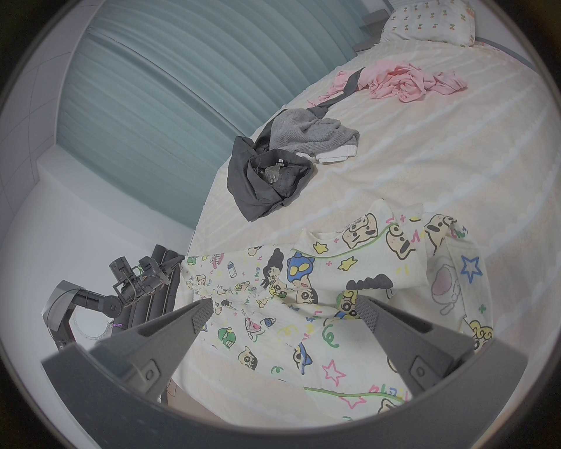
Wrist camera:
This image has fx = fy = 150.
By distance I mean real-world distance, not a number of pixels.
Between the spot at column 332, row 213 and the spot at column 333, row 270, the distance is 11.1 centimetres.
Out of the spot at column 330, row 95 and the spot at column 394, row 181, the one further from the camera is the spot at column 330, row 95.
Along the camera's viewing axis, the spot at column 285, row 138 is 33.3 centimetres out.
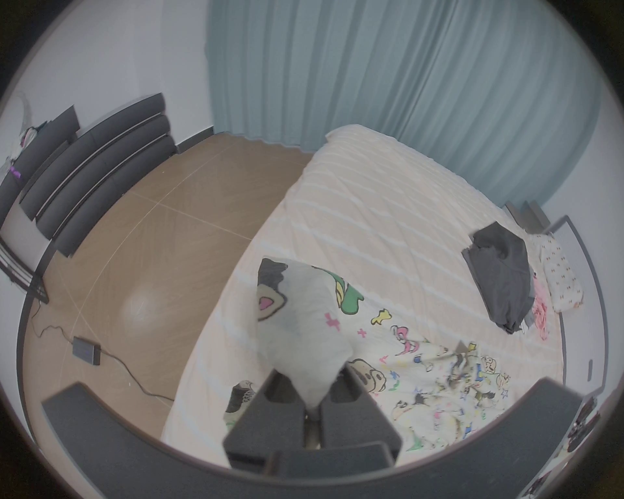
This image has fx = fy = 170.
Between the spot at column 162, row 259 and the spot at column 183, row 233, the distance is 17.0 centimetres.
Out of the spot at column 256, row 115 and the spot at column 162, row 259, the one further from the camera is the spot at column 256, row 115.
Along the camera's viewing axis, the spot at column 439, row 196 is 54.3 centimetres out.
